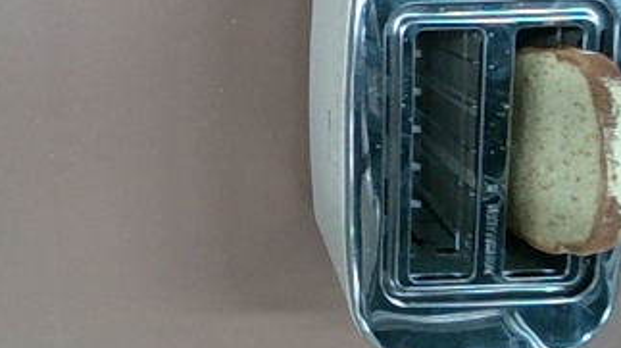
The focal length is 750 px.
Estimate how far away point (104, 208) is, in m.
0.580
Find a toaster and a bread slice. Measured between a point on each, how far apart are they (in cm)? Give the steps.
Toaster: at (427, 6), depth ≈ 37.6 cm
Bread slice: at (573, 187), depth ≈ 36.6 cm
Offset across the image ≈ 11.4 cm
Depth offset = 37.6 − 36.6 = 1.0 cm
Straight-line distance = √(offset across the image² + depth offset²) = √(11.4² + 1.0²) = 11.4 cm
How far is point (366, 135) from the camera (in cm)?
39.3
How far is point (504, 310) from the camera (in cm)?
40.9
